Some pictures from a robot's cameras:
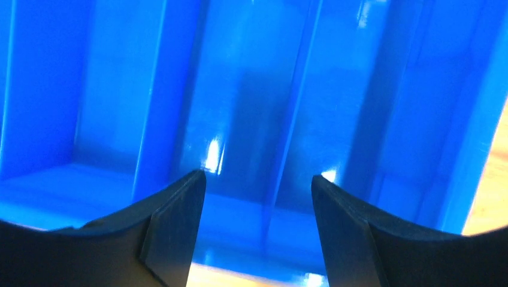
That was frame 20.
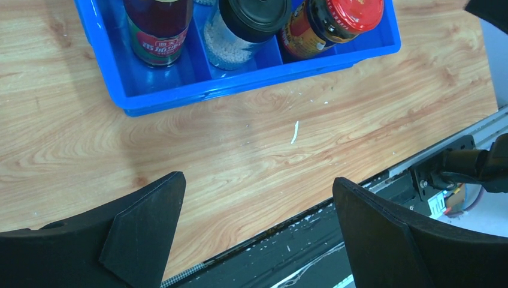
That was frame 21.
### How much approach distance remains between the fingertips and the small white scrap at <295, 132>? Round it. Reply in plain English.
Still 0.17 metres.

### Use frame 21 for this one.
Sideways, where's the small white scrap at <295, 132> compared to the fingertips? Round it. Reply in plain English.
0.05 metres to the right, approximately.

